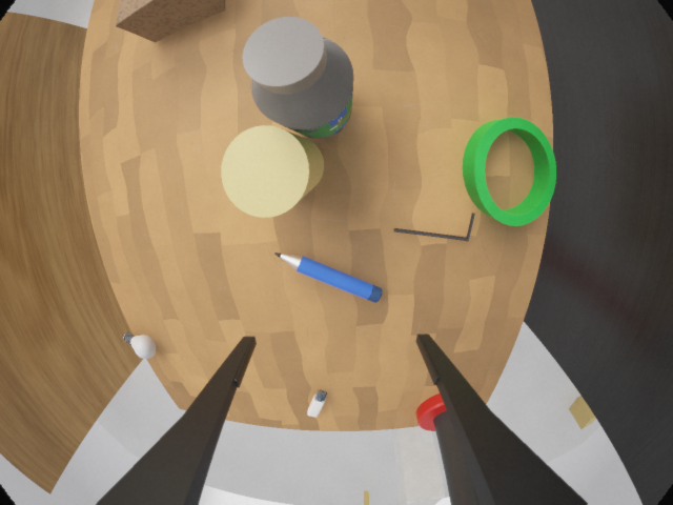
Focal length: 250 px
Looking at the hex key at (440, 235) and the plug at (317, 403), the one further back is the plug.
